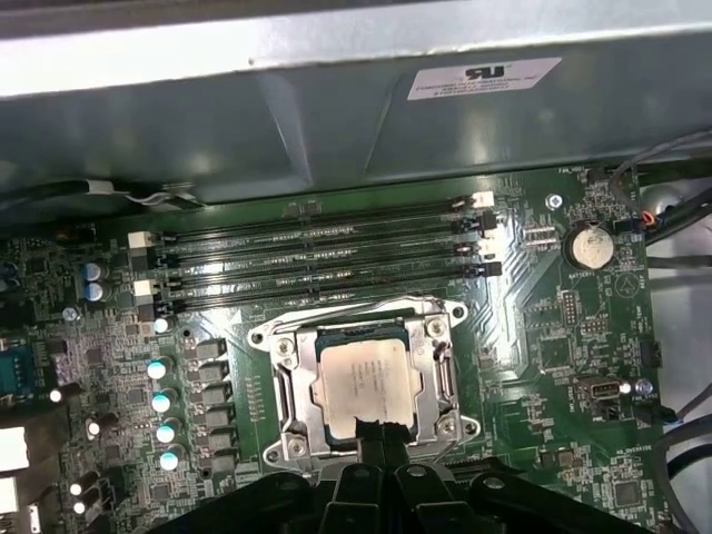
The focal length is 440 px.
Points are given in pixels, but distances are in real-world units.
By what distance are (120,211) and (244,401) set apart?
0.338ft

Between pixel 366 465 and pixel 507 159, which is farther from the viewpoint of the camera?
pixel 507 159

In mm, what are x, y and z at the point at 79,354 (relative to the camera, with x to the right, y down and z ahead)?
(-127, 38, 203)

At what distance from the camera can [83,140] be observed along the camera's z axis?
0.114 meters

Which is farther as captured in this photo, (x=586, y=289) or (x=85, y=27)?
(x=586, y=289)

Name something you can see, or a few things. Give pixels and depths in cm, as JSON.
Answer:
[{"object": "square metal-framed motherboard socket", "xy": [292, 379], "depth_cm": 20.3}, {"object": "green motherboard", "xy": [556, 335], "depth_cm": 21.4}]

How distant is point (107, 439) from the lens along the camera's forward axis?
20.4 centimetres

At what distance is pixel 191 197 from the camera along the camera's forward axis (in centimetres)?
19.9

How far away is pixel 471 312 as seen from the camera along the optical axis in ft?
0.693

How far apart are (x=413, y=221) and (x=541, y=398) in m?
0.107

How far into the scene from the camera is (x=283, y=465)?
20.6cm

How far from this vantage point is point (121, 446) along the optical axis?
20.4 cm

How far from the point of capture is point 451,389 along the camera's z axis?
20.6cm

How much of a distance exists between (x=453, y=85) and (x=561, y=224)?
139 mm

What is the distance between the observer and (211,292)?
8.01 inches

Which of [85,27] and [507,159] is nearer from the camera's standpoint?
[85,27]

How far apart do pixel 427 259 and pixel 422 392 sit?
0.061 metres

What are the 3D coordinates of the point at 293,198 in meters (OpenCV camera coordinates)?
(-0.028, -0.035, 0.205)
